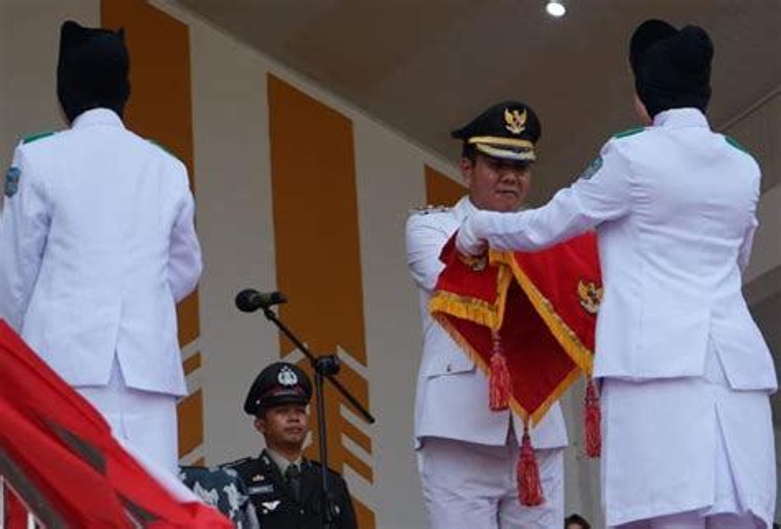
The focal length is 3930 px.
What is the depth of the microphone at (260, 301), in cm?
1103.9
